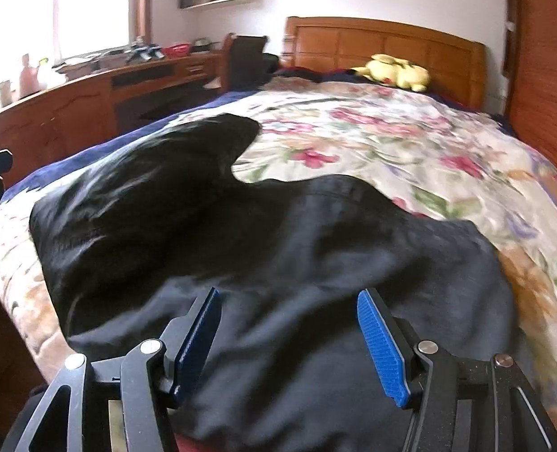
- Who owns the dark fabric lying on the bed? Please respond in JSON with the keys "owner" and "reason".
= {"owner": null, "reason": "The owner of the fabric cannot be determined from the photo."}
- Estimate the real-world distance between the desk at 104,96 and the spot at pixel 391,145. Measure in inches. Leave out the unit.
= 49.4
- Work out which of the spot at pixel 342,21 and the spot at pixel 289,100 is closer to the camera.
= spot at pixel 289,100
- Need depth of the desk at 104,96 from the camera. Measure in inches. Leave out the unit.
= 40.4
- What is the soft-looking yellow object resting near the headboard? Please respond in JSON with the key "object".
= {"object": "plush toy"}
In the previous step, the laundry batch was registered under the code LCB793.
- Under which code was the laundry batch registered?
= The laundry batch was registered under the code LCB793.
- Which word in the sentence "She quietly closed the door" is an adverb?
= The adverb in the sentence is "quietly".
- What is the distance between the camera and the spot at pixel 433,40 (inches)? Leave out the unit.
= 50.2
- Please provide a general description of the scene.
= The photo shows a bedroom with a bed covered by a floral sheet, on which a large piece of dark fabric is spread in the foreground. Wooden furniture with various small items on top stands to the left. The black fingers of a gripper, with blue parts, are visible at the bottom.
